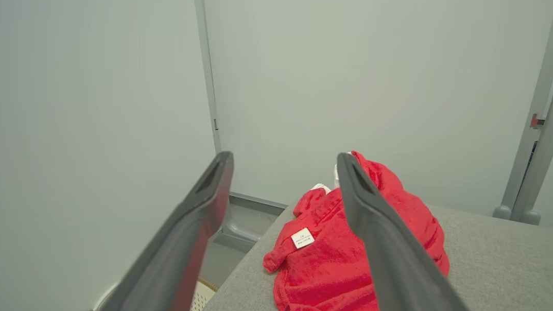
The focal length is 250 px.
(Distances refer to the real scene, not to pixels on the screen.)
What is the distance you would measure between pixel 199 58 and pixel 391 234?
2.320ft

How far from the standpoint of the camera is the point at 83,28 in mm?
429

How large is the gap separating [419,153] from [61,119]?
2.779ft

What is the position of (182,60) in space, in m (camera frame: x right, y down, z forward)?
(-0.238, -0.240, 0.624)

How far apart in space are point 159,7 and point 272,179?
0.66m

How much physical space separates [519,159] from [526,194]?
10.2cm

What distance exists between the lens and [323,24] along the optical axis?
2.329 ft

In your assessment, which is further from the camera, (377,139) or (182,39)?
(377,139)

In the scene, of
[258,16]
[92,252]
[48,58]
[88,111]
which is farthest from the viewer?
[258,16]

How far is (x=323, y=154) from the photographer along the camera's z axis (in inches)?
33.46

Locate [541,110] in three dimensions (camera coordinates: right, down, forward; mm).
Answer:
(629, -107, 563)

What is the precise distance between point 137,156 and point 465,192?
0.87 m

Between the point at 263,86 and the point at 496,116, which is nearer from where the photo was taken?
the point at 496,116

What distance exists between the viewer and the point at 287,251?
1.115ft

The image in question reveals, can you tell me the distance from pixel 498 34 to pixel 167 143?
83.3 cm

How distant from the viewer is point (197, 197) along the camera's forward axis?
81mm

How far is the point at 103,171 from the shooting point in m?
0.51

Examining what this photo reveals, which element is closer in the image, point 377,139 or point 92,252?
point 92,252

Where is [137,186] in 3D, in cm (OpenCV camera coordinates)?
(-32.3, 7.1, 58.3)

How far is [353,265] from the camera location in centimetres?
30.5

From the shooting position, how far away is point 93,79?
1.517 feet

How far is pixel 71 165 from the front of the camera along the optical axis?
46.0 cm

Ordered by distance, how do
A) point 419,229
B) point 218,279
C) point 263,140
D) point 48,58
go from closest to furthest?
point 419,229 → point 48,58 → point 218,279 → point 263,140
